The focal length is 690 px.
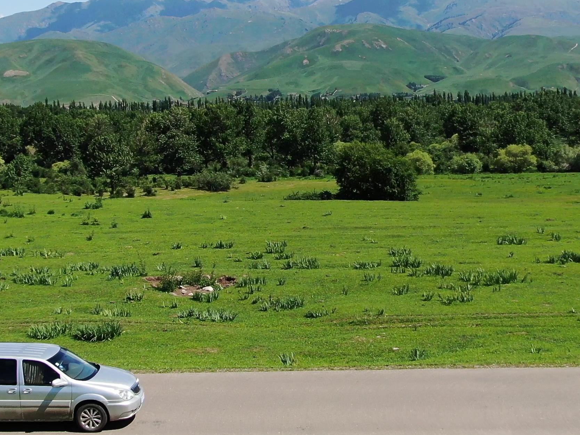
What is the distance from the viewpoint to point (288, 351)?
73.2 feet

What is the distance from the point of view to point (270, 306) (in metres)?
30.2

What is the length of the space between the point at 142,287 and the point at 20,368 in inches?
716

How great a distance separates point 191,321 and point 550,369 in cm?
1347

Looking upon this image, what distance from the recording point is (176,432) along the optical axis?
16.3 meters

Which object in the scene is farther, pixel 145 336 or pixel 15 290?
pixel 15 290

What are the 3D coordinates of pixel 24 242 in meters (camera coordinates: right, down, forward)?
(-19.55, 1.81, 50.03)

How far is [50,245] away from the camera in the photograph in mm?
48451

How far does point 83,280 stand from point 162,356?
53.6 feet

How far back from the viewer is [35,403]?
1628 centimetres

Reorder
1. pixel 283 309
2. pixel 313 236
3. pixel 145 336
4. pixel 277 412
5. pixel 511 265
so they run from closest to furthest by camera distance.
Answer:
1. pixel 277 412
2. pixel 145 336
3. pixel 283 309
4. pixel 511 265
5. pixel 313 236

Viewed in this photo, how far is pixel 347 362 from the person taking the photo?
69.3ft

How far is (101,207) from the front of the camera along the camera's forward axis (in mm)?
71681

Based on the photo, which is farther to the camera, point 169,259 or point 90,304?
point 169,259

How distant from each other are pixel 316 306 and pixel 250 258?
44.0 ft

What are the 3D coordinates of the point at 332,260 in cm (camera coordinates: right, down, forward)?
(247, 251, 4167)

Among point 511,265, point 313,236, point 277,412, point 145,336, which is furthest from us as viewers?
point 313,236

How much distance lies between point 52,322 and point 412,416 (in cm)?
1512

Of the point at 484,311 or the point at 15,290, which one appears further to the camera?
the point at 15,290

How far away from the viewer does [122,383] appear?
1663 cm

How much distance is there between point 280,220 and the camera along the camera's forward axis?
62.5 metres

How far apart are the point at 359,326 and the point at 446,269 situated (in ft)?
39.7

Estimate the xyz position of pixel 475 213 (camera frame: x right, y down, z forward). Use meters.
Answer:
(17.15, -0.45, 65.71)
